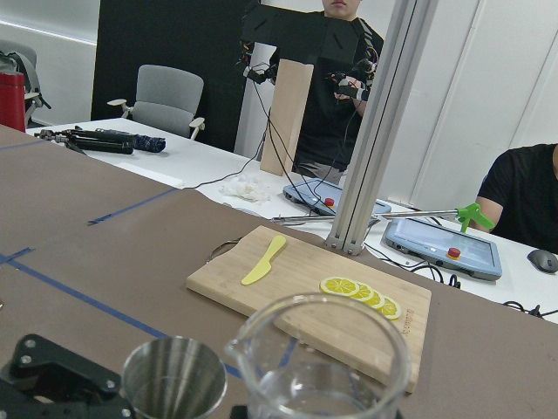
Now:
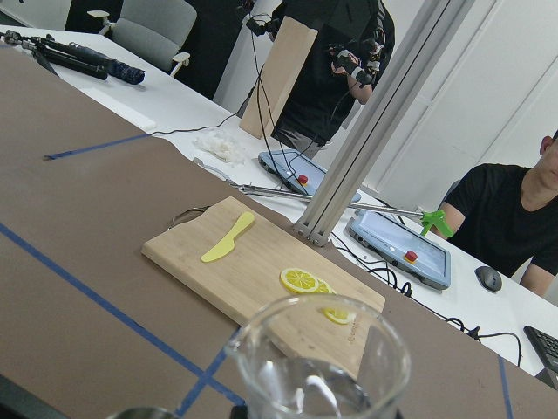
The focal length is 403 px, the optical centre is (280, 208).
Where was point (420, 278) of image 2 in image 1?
[469, 272]
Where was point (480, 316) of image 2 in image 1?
[541, 297]
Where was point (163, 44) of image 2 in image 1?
[178, 114]
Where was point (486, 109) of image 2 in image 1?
[500, 100]
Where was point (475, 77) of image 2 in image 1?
[480, 72]
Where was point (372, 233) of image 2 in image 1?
[409, 238]
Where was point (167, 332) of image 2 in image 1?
[221, 351]
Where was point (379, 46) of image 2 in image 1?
[373, 64]
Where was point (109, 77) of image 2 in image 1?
[134, 151]
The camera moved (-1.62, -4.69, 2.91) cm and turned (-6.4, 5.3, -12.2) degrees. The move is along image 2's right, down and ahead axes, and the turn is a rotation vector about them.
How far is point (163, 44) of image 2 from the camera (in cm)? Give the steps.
Same point in image 1: (178, 114)
Lens distortion: small
Without the rotation = (178, 114) rotated by (6.4, -5.3, 12.2) degrees = (162, 37)
Parallax in y = 37 − 44 = -7 px, too small to triangulate
Depth by eye ≈ 247.3 cm
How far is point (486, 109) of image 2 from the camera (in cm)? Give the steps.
Same point in image 1: (500, 100)
Lens distortion: small
Without the rotation = (500, 100) rotated by (6.4, -5.3, 12.2) degrees = (481, 102)
Parallax in y = 102 − 109 = -7 px, too small to triangulate
Depth by eye ≈ 228.7 cm
